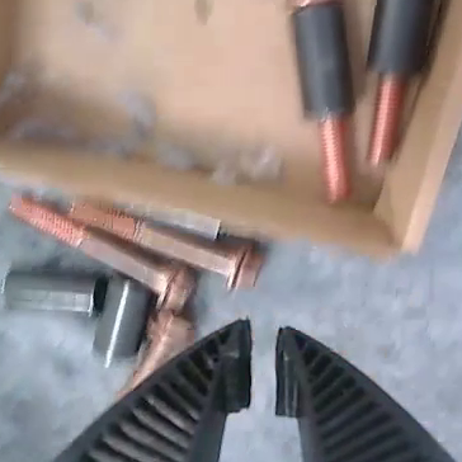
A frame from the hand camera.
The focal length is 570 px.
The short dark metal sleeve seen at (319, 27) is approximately 0.017 meters in width.
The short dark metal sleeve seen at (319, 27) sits 0.187 meters from the camera.
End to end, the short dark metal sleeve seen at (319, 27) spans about 0.035 meters.
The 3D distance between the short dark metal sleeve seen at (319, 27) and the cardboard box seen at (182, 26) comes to 0.047 meters.
